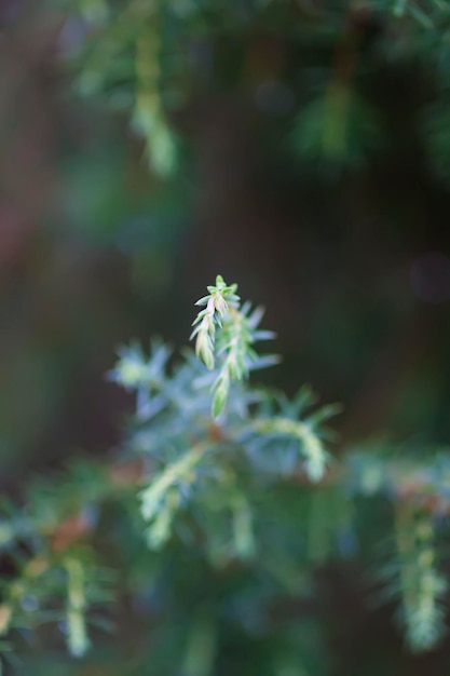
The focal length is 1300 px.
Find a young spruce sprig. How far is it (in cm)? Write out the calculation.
Location: (228, 339)
Opposite edges: (219, 274), (221, 411)
Apparent span = √((221 - 219)² + (411 - 274)²) = 137 px
True span ≈ 4.0 cm
Depth = focal length · true span / apparent span = 1300 · 4.0 / 137 = 38.0 cm
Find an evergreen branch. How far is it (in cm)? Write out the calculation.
Location: (76, 608)
Opposite edges: (73, 558), (78, 657)
Apparent span = √((78 - 73)² + (657 - 558)²) = 99 px
True span ≈ 3.3 cm
Depth = focal length · true span / apparent span = 1300 · 3.3 / 99 = 43.3 cm
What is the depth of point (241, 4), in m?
0.554
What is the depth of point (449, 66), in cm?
47.1
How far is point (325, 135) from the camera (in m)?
0.545
